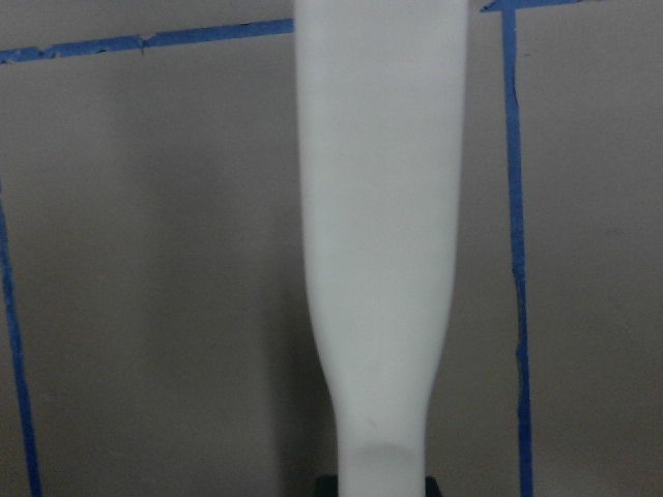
the spot at pixel (x=630, y=223) z-depth	0.357 m.
distance between the spot at pixel (x=608, y=210) and the spot at pixel (x=327, y=115)	0.315 m.
depth at the spot at pixel (x=327, y=115)	0.119 m.
the spot at pixel (x=347, y=442)-the spot at pixel (x=183, y=284) closer to camera	The spot at pixel (x=347, y=442).
